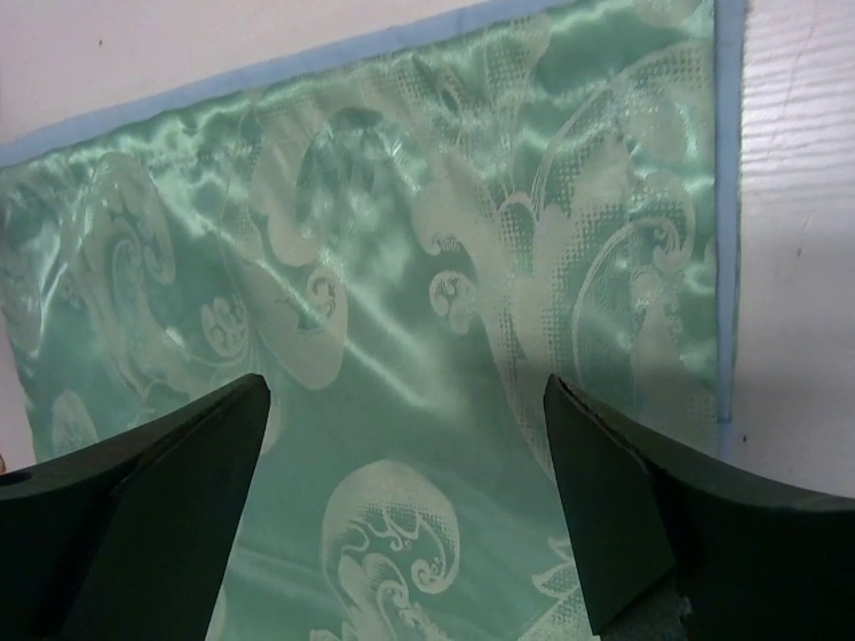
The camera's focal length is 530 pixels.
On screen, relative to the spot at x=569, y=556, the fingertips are higher.
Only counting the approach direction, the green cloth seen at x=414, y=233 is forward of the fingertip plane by 10 cm.
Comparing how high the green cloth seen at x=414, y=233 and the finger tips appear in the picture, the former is higher.
